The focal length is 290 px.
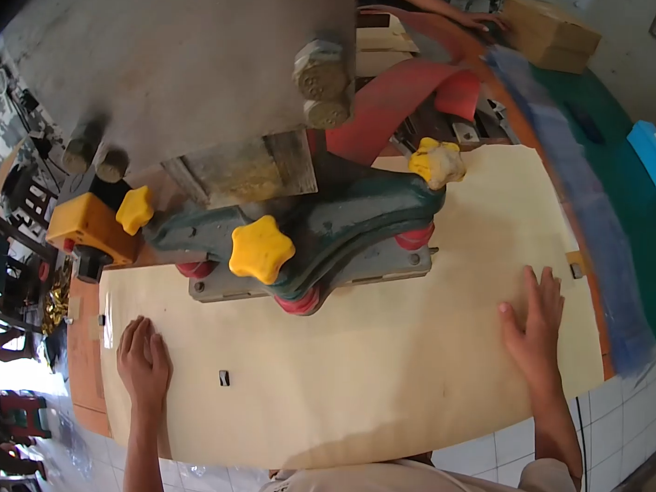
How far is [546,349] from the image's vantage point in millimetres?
281

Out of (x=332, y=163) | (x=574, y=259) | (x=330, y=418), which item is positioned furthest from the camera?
(x=574, y=259)

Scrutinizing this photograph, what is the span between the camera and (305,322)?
0.375m

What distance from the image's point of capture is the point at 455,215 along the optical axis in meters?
0.427

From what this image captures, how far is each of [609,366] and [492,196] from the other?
1.241 feet

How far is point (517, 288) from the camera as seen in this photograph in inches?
14.33

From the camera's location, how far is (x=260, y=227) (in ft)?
0.497

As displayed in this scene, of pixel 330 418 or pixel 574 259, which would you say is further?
pixel 574 259

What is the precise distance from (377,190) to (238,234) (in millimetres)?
104

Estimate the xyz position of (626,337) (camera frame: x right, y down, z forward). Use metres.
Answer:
(0.525, 0.156, 0.281)

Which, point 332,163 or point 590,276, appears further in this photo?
point 590,276

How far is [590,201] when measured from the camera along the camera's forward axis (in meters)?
0.391

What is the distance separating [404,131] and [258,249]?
402 mm

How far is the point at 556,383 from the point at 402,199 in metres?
0.341

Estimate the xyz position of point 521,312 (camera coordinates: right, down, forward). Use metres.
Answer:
(0.269, 0.091, 0.330)

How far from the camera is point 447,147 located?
16.6 cm

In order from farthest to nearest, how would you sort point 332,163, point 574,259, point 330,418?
1. point 574,259
2. point 330,418
3. point 332,163

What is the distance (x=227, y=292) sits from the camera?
0.939 ft

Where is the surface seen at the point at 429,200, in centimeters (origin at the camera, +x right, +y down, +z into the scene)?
(7.2, -3.4, 19.7)

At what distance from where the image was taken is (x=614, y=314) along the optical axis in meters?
0.305

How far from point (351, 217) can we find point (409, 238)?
0.261 feet

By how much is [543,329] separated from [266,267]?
357mm
